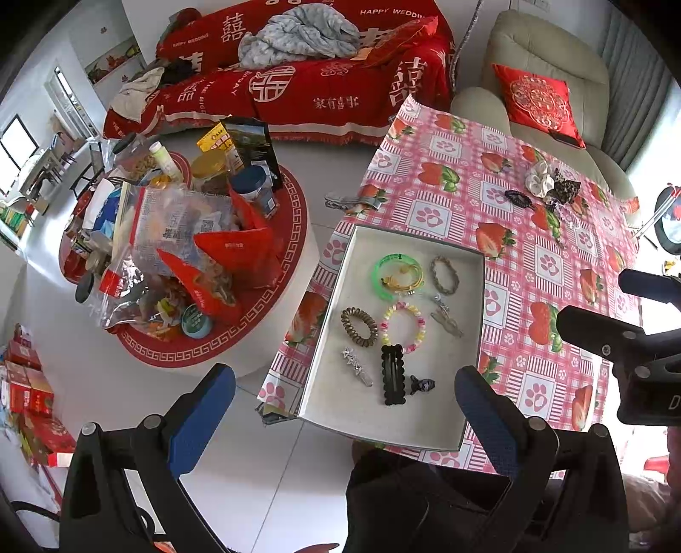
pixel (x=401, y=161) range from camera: 50.0 cm
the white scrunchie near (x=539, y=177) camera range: 44.0 cm
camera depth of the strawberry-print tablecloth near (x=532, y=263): 38.6 cm
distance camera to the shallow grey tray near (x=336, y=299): 36.9 cm
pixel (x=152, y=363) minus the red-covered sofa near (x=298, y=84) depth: -41.4 cm
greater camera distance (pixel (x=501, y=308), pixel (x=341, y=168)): Pixel (x=341, y=168)
